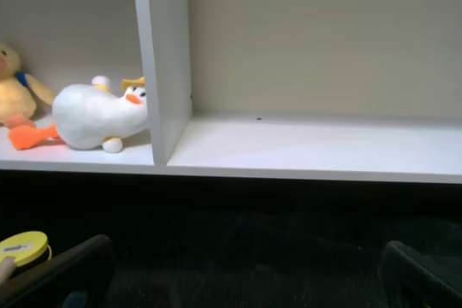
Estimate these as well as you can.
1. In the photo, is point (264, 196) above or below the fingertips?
Above
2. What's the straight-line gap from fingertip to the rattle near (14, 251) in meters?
0.326 metres
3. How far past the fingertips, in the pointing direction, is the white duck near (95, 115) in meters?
0.228 metres
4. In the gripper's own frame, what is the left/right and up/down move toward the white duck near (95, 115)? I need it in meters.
Left 0.180 metres / down 0.037 metres
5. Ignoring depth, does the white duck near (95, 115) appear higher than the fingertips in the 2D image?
Yes
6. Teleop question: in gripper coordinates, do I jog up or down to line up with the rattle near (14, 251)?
Down
